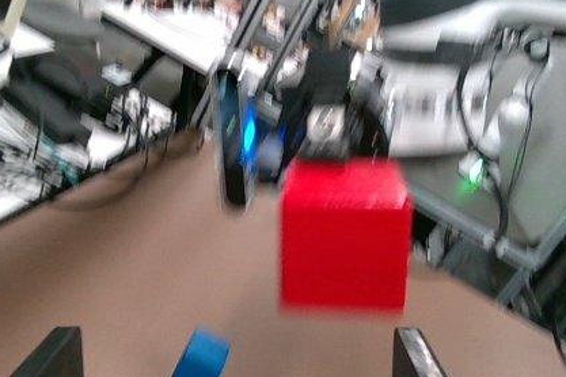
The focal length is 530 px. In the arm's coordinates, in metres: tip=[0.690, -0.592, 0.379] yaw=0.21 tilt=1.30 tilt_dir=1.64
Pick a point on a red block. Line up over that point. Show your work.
Red block: at (342, 235)
Going straight down, the gripper lands: below the image
Offset right in the image ≈ 0.060 m
Offset up in the image ≈ 0.118 m
Image right, in the arm's axes = (cos(yaw), sin(yaw)) = (cos(0.21), sin(0.21)) = (0.978, 0.208)
Image up, in the arm's axes = (-sin(yaw), cos(yaw)) = (-0.208, 0.978)
Move = offset right × image right + offset up × image up = 0.060 × (0.978, 0.208) + 0.118 × (-0.208, 0.978) = (0.034, 0.128) m
Goal = tip + move = (0.690, -0.592) + (0.034, 0.128) = (0.724, -0.464) m
Length of the move = √(0.034² + 0.128²) = 0.132 m
Lined up already (within 0.02 m)? 0.132 ≥ 0.02, so no
